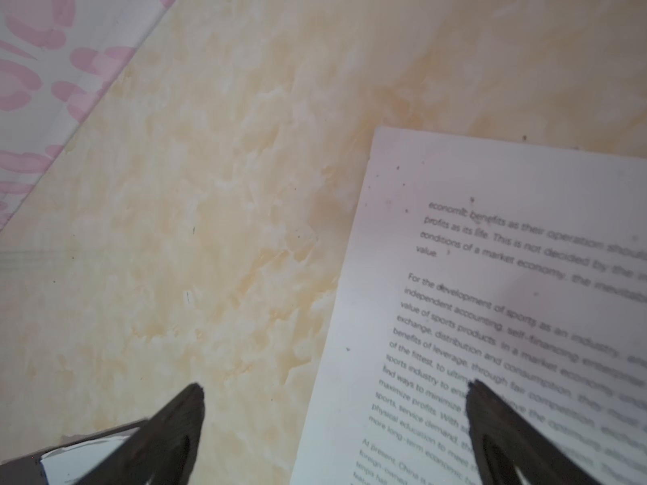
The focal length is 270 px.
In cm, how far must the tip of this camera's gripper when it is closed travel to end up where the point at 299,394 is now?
7.4

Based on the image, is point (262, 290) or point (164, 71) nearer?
point (262, 290)

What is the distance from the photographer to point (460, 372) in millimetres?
115

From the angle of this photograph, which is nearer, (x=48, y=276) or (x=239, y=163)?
(x=239, y=163)

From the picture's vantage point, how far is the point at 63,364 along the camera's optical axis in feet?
1.098

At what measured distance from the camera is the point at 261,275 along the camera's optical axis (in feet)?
0.571

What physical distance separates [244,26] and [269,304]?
0.560 feet

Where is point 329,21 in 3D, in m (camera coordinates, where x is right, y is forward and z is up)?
(0.004, 0.149, 0.113)

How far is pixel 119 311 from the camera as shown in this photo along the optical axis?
0.266 metres

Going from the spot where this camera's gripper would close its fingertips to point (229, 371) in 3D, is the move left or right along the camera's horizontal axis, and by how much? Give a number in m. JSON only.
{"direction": "left", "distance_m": 0.067}

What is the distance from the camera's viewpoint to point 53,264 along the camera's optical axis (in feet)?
1.153

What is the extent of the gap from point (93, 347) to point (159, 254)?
6.13 inches

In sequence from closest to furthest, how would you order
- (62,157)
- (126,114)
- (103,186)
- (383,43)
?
(383,43) < (126,114) < (103,186) < (62,157)

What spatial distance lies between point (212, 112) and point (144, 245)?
0.126m

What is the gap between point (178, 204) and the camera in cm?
21.8

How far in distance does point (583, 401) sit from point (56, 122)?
523 millimetres

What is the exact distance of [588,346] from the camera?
0.307 ft

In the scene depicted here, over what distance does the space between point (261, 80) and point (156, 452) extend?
7.07 inches

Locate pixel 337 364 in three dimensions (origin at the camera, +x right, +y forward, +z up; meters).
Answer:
(0.008, 0.146, -0.061)

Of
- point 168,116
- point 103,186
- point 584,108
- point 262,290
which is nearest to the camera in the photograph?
point 584,108

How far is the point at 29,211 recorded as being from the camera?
39.6 cm

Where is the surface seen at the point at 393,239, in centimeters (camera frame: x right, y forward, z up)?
(3.4, 13.0, 0.1)

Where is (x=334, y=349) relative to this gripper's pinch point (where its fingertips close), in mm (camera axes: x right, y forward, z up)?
(4, 53, -3)

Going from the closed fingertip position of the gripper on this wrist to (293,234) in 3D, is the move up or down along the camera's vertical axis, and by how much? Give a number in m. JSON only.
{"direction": "up", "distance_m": 0.055}

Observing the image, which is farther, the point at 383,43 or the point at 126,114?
the point at 126,114

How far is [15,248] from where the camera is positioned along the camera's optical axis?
1.410 ft

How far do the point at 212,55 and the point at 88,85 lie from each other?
0.203m
